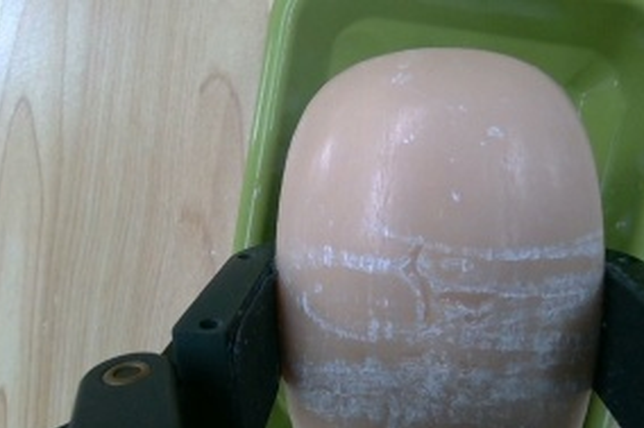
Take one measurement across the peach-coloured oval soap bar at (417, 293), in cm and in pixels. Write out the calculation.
True size ≈ 4.9 cm
Opposite edges: (280, 293), (599, 293)
Apparent size = 599 - 280 = 319 px
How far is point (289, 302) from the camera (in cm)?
7.6
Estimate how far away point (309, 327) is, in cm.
7.3
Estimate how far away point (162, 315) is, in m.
0.154
